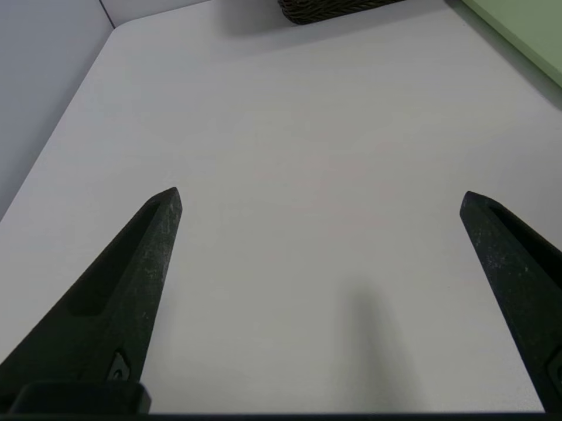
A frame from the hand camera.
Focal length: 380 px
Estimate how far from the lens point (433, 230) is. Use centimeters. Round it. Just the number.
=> 21
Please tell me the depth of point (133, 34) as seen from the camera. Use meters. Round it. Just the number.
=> 0.53
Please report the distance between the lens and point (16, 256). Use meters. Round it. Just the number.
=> 0.27
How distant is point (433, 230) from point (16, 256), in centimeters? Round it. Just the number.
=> 28
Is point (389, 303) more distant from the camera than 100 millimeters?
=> Yes
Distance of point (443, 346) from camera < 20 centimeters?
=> Yes
